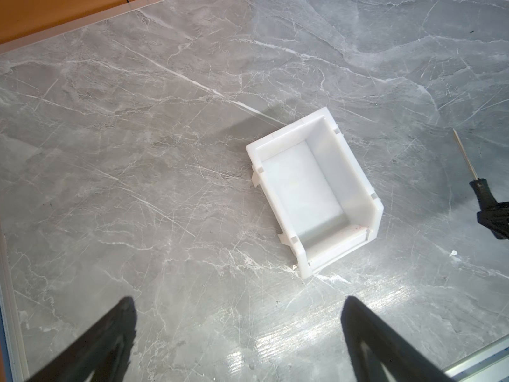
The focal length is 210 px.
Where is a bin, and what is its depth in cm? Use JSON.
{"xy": [312, 195], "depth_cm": 33.8}
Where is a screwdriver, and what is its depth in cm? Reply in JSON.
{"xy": [482, 191], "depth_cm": 28.2}
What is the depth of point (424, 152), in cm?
35.4
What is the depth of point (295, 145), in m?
0.346
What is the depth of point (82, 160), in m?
0.348
